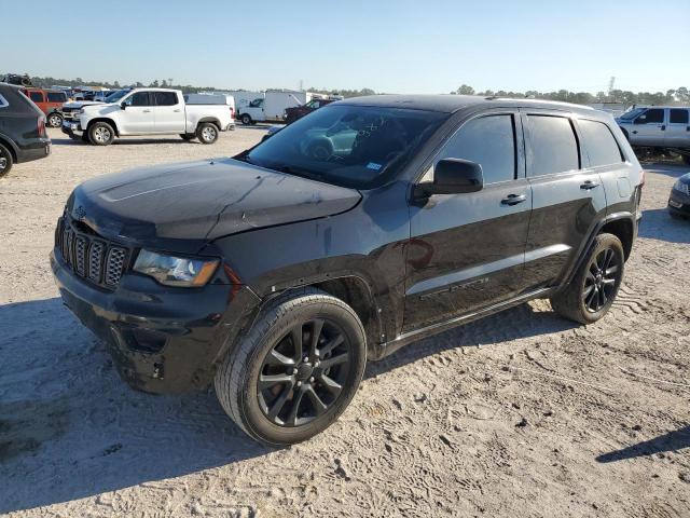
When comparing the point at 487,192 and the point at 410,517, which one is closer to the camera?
the point at 410,517

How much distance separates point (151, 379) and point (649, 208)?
1101 cm

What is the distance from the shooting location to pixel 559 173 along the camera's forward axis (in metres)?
4.14

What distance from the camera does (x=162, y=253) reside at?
2.52m

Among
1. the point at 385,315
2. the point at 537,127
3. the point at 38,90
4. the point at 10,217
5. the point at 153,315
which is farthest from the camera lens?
the point at 38,90

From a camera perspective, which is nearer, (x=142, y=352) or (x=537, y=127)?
(x=142, y=352)

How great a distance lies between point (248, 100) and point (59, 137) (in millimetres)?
19912

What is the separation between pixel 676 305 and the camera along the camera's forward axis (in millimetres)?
5344

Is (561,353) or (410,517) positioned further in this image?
(561,353)

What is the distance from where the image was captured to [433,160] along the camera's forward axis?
3.28m

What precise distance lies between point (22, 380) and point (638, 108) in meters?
22.1

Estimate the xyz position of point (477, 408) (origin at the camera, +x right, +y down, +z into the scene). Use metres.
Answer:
(0.82, 0.93, 3.41)

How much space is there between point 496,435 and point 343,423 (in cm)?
88

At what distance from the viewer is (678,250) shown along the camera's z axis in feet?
24.9

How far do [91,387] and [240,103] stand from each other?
36547 mm

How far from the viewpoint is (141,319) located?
8.15ft

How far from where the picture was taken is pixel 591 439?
10.4 feet

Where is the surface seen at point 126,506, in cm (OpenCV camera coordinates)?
(-98, 112, 248)

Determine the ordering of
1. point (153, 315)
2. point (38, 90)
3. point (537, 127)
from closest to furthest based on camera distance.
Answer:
point (153, 315) → point (537, 127) → point (38, 90)

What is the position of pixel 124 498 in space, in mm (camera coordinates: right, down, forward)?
(-1016, 1100, 2533)

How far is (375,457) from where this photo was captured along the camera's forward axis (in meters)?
2.91

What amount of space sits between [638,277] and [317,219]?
15.9ft

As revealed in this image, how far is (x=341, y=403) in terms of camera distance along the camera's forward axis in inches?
121
